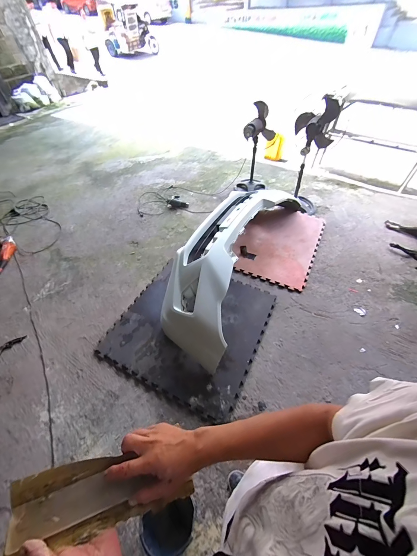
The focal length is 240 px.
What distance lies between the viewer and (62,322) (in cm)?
176.6

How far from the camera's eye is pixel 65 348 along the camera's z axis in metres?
1.625

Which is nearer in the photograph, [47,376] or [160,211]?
[47,376]

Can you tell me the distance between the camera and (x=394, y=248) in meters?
2.221

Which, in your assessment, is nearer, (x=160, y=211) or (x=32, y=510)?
(x=32, y=510)

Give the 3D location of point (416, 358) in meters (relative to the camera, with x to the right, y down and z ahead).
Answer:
(1.363, 0.526, 1.559)

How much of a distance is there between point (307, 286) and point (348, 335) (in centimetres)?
47.2

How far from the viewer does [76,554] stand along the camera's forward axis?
32.8 centimetres

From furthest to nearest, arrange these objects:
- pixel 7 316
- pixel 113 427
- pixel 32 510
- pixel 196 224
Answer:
1. pixel 196 224
2. pixel 7 316
3. pixel 113 427
4. pixel 32 510

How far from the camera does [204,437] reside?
0.420 meters

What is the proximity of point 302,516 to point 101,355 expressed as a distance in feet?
5.148

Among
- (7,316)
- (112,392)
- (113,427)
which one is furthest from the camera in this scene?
(7,316)

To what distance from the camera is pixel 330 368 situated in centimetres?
152.0

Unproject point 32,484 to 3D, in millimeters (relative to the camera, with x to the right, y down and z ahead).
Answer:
(-286, 335, 385)

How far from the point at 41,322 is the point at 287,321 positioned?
1.817 metres

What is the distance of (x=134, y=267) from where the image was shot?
2.161m

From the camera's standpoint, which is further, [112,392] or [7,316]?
[7,316]

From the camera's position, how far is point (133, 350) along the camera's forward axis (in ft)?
5.238

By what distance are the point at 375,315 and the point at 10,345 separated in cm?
260.2

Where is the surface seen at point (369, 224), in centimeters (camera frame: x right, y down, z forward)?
(164.8, -54.6, 242.8)

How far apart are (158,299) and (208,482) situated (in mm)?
1155

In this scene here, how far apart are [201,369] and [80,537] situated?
3.867ft

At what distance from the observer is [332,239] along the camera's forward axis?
228.8 centimetres
